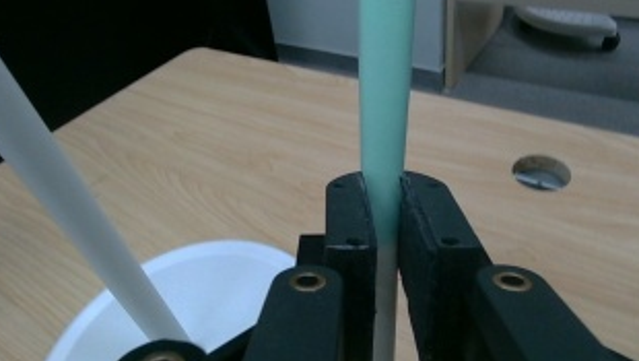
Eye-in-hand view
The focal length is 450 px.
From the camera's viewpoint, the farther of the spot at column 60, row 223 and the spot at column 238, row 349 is the spot at column 60, row 223.
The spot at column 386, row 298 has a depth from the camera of 0.113 meters.
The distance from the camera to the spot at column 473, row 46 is 1.650 meters.
